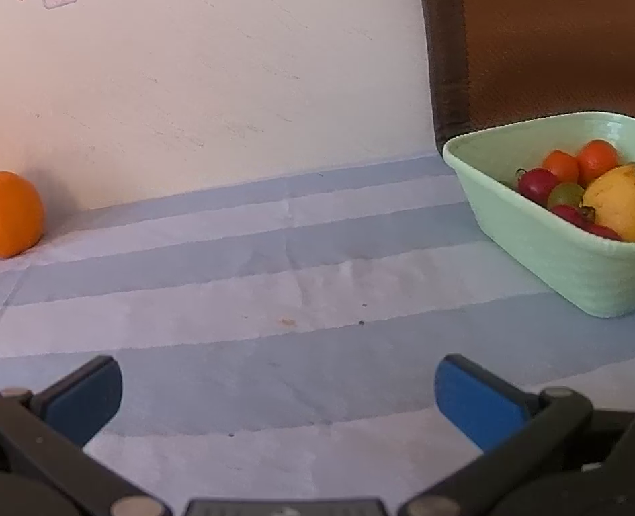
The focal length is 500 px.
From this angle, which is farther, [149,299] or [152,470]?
[149,299]

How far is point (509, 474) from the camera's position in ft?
0.22

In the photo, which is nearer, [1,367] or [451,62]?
[1,367]

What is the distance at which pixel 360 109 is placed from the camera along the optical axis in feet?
1.47

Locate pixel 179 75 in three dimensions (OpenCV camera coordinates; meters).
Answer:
(-0.122, -0.163, 0.415)

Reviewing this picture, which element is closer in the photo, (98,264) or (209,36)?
(98,264)

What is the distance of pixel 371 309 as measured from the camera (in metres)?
0.26

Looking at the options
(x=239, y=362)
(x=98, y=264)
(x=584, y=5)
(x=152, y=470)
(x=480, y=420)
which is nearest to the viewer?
(x=480, y=420)

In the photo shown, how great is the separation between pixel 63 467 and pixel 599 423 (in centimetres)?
9.5

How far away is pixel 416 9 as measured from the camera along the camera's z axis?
0.40 m

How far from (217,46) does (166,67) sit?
50mm

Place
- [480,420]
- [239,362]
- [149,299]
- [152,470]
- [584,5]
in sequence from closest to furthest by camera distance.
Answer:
[480,420] < [152,470] < [239,362] < [149,299] < [584,5]

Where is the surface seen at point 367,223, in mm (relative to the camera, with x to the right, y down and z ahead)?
(34, -24, 345)

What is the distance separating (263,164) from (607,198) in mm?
322

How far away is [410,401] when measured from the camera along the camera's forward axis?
7.92 inches

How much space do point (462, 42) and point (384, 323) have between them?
0.29m

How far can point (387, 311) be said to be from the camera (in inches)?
10.03

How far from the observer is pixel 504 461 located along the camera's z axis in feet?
0.23

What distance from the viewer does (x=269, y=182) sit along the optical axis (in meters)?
0.46

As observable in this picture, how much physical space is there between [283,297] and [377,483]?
0.438ft

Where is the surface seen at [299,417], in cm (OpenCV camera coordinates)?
(-0.7, 6.7, 20.3)

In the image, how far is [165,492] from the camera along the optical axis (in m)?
0.17

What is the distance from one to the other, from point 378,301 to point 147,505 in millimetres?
210
